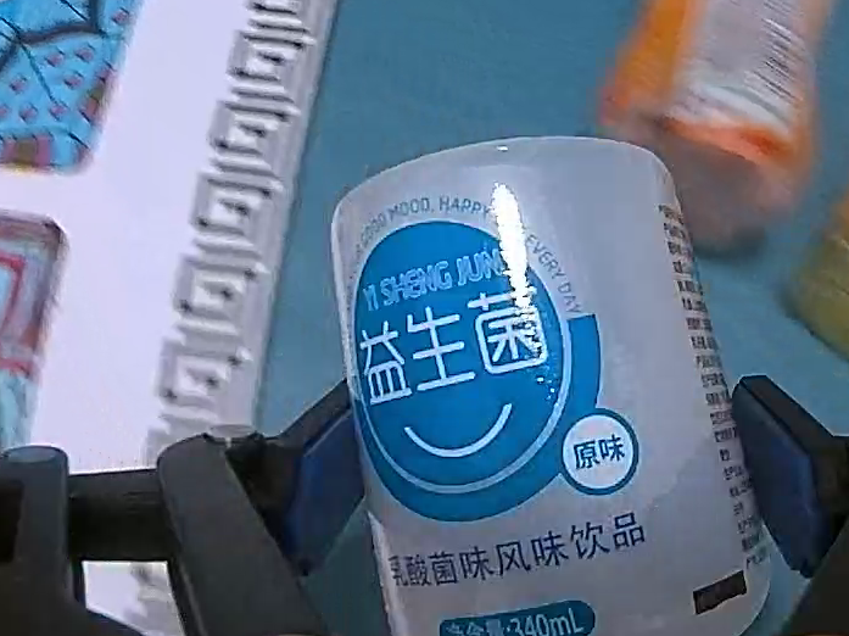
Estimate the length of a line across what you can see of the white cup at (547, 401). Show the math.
True span ≈ 5.5 cm
Edge pixels: (358, 431), (723, 375)
Span in the image = √((723 − 358)² + (431 − 375)²) = 369 px
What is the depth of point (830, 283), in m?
0.240
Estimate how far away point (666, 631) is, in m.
0.117
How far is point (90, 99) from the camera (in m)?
0.252
